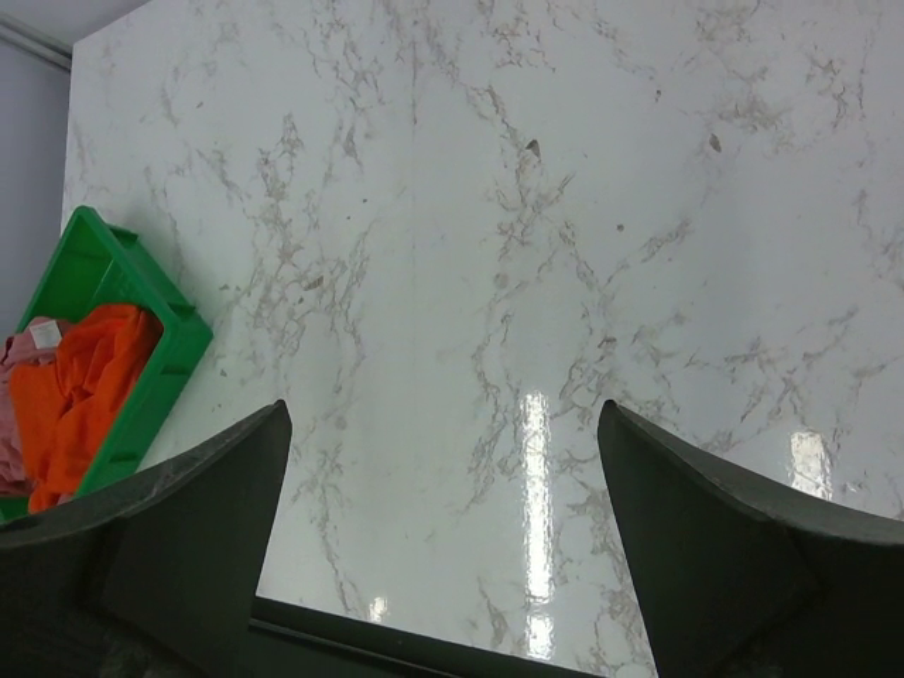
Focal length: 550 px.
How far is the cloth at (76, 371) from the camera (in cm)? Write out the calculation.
True size: about 21.7 cm
Endpoints: (25, 465), (114, 304)
Size in the image = sqrt((114 - 25)^2 + (465 - 304)^2) = 184 px
Depth = focal length * true size / size in the image = 550 * 21.7 / 184 = 64.9 cm
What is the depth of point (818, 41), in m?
0.343
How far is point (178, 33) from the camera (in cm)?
67.2
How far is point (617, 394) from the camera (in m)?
0.384
